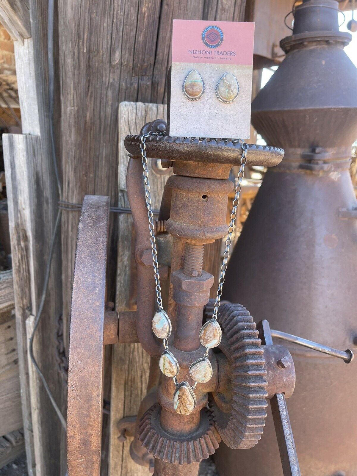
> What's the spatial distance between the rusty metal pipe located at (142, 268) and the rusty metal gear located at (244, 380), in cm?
It comes to 14.2 cm.
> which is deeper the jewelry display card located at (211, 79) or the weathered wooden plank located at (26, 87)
The weathered wooden plank, by depth.
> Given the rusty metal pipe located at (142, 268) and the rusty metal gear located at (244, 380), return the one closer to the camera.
The rusty metal gear sits closer.
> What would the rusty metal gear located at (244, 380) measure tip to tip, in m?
Looks like 0.124 m.
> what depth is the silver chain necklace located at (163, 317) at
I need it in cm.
Approximately 40.2 cm.
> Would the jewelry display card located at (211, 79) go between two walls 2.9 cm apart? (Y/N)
N
